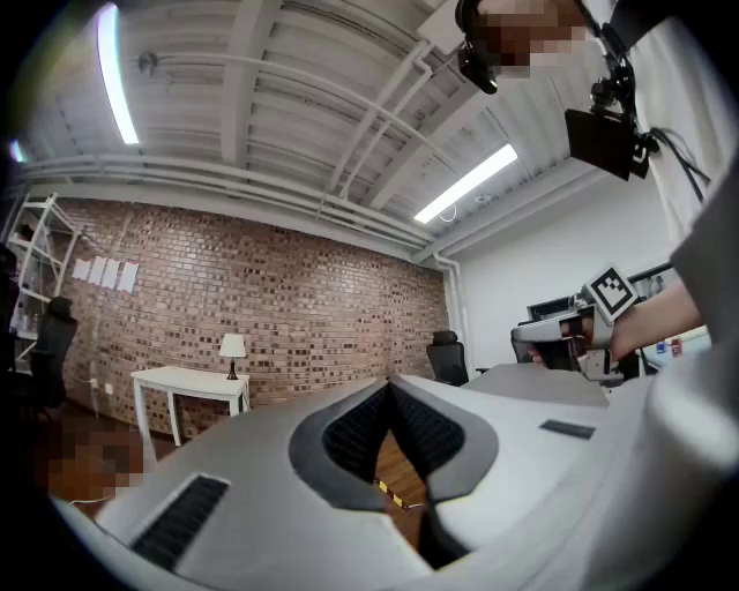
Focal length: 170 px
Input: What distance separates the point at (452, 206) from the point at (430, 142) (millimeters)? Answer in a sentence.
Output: The segment joining the point at (452, 206) and the point at (430, 142) has a length of 1275 mm.
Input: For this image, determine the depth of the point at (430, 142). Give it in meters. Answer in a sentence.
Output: From where the picture was taken, the point at (430, 142) is about 1.092 m away.
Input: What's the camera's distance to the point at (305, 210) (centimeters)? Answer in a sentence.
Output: The point at (305, 210) appears at a camera distance of 174.6 cm.
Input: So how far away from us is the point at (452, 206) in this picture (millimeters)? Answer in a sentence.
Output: In this image, the depth of the point at (452, 206) is roughly 2189 mm.
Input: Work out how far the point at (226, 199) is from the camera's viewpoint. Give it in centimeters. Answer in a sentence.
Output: The camera is separated from the point at (226, 199) by 148.3 cm.
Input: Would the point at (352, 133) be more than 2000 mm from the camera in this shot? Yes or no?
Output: No
